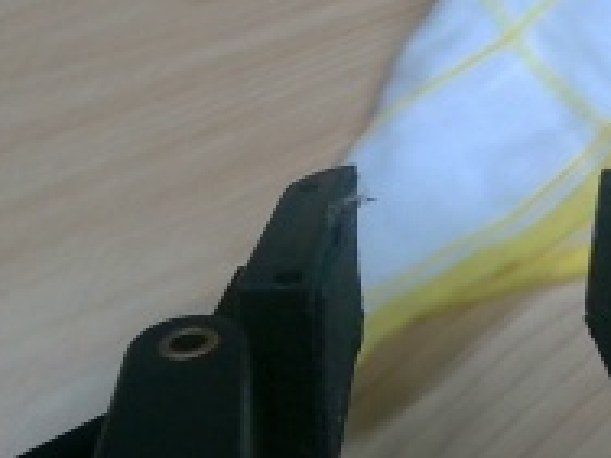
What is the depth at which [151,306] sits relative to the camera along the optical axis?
15.5cm

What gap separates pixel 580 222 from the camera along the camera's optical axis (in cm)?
15.2

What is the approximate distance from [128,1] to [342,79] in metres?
0.07

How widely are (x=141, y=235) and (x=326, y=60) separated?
0.222 feet

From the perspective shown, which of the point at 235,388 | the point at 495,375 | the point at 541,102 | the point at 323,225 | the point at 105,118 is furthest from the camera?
the point at 105,118

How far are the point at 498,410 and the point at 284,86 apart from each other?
0.10 meters

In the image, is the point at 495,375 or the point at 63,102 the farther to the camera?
the point at 63,102

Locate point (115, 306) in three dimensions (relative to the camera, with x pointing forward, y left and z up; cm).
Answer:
(15.6, 3.9, -1.6)

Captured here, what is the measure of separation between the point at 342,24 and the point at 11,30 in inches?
3.51

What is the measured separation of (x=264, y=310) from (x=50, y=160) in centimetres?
11.9

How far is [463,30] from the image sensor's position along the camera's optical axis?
0.564 feet

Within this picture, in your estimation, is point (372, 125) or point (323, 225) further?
point (372, 125)

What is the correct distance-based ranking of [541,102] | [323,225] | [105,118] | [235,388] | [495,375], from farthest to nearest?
[105,118] > [541,102] > [495,375] > [323,225] > [235,388]

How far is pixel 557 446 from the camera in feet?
0.44

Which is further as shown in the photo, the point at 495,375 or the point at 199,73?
the point at 199,73

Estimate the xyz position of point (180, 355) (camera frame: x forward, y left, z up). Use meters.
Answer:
(0.072, 0.012, -0.012)

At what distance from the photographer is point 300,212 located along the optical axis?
92 millimetres

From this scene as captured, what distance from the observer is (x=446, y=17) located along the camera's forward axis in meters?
0.18

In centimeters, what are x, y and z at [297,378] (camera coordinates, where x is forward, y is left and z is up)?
(7.7, 0.1, -1.6)

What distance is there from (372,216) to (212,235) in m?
0.04

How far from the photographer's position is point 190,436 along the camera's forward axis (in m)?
0.06

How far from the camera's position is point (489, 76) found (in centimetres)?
16.5

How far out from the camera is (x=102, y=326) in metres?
0.15
